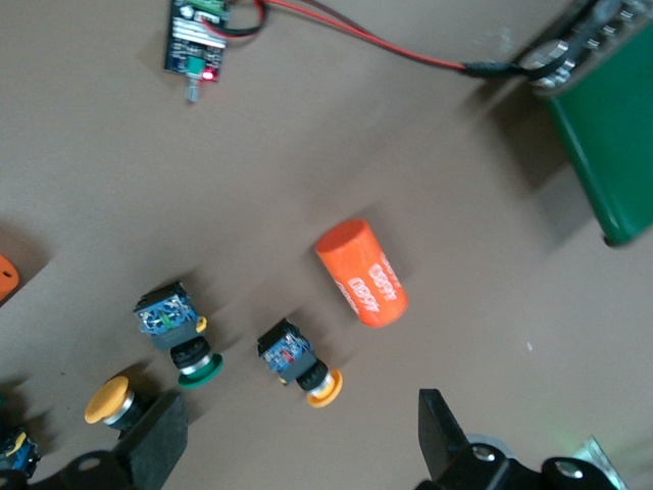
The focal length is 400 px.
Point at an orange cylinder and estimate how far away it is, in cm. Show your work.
Location: (352, 255)
Endpoints: (336, 227), (390, 322)
Size in the image = √((390 − 336)² + (322 − 227)²) = 109 px
Physical size ≈ 8.9 cm
Distance = focal length × physical size / size in the image = 400 × 8.9 / 109 = 32.7 cm
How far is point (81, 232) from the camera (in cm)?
28.3
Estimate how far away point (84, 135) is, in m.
0.264
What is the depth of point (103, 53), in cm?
25.2
